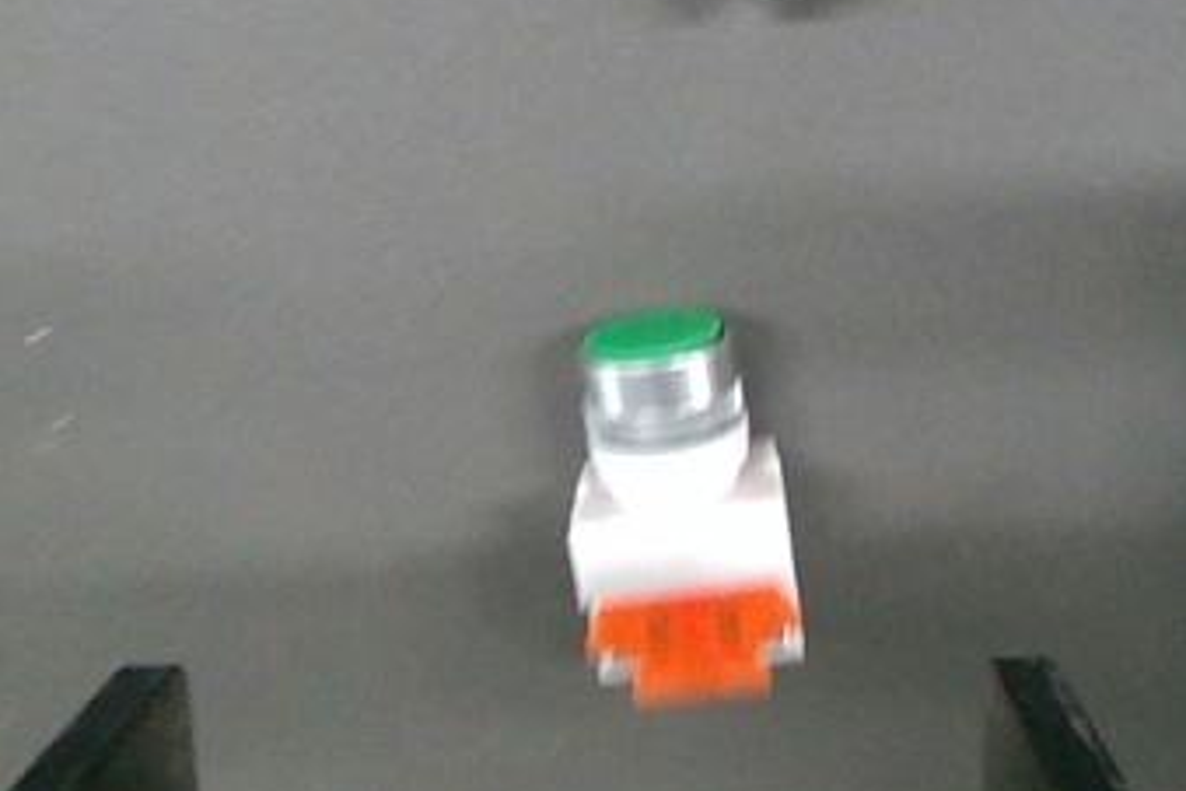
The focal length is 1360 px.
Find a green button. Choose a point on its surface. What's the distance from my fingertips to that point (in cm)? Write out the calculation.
Where the fingertips would meet: at (593, 751), depth ≈ 16.4 cm
Green button: at (673, 330), depth ≈ 23.6 cm
Ahead = object depth - fingertip depth = 23.6 - 16.4 = 7.2 cm
Right of the fingertips ≈ 0.9 cm
Down from the fingertips ≈ -4.6 cm
Distance = √(ahead² + right² + down²) = √(7.2² + 0.9² + (-4.6)²) = 8.6 cm
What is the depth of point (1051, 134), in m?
0.239
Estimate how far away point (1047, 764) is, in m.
0.125
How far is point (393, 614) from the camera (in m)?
0.262
